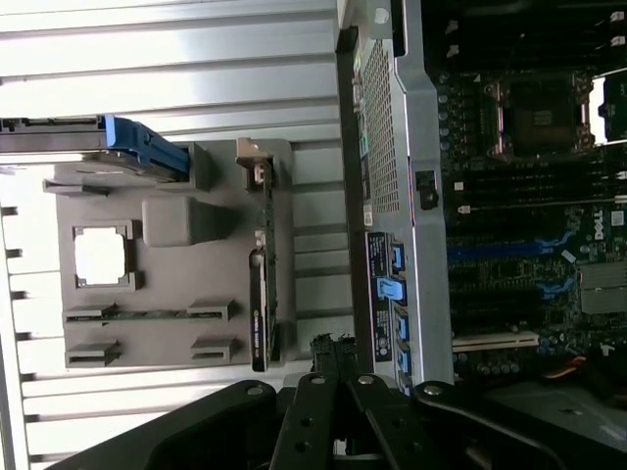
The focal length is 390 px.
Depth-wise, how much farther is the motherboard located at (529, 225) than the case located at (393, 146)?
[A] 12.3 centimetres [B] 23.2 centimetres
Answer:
[A] 12.3 centimetres
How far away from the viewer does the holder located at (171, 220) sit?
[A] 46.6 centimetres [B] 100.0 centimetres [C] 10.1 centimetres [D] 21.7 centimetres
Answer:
[D] 21.7 centimetres
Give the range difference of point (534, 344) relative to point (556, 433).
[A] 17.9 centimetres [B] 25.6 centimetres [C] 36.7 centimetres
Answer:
[B] 25.6 centimetres
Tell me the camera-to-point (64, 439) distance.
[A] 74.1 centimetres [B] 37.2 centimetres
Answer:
[B] 37.2 centimetres
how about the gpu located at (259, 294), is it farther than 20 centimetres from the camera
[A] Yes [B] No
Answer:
[A] Yes
